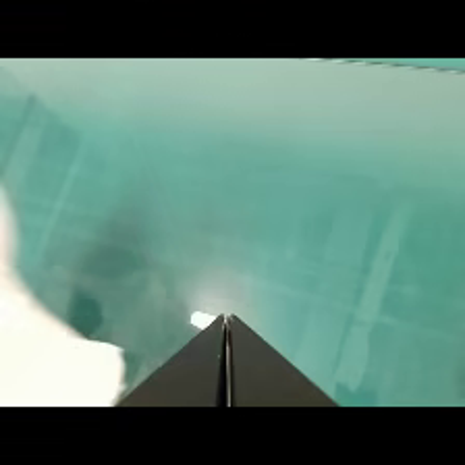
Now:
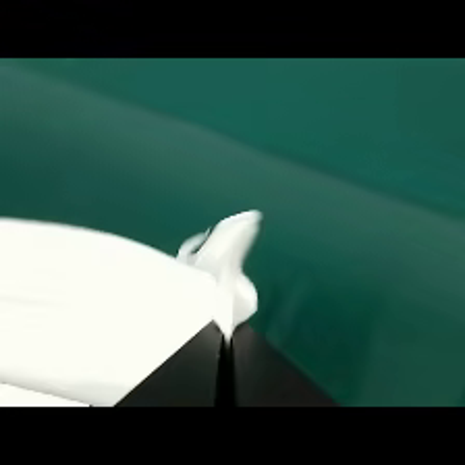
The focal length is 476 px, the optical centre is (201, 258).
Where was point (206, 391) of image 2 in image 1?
on the gripper
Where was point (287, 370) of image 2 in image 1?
on the gripper
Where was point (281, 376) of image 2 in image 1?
on the gripper
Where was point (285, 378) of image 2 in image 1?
on the gripper
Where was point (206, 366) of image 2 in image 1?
on the gripper
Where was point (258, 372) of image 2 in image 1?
on the gripper
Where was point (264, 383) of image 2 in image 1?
on the gripper
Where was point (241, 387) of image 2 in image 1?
on the gripper
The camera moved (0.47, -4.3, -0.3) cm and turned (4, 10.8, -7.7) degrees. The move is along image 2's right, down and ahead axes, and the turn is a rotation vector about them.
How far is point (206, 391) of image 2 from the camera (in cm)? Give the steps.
Match in image 1: it moves with the camera, so can't triangulate
Estimated depth ≈ 11.2 cm
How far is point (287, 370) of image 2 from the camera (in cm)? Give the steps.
Match in image 1: it moves with the camera, so can't triangulate
Estimated depth ≈ 12.0 cm
